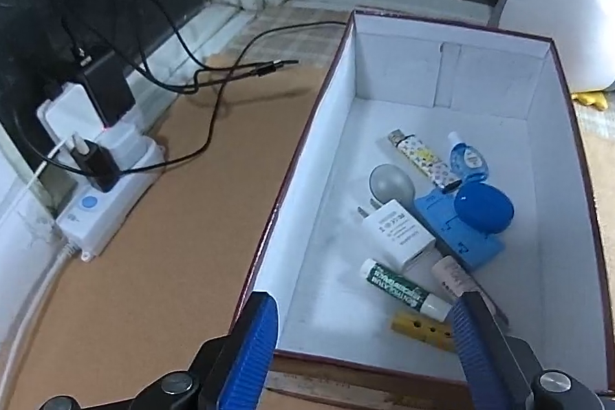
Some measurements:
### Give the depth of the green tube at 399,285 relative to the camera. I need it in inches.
The camera is 11.5 in from the green tube at 399,285.

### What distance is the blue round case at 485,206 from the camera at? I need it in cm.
Depth: 33.6 cm.

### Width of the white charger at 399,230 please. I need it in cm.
Just about 4.8 cm.

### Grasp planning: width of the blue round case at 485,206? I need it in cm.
I'd put it at 5.1 cm.

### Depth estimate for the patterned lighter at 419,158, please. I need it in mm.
I'd estimate 370 mm.

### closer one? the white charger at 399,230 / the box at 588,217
That would be the box.

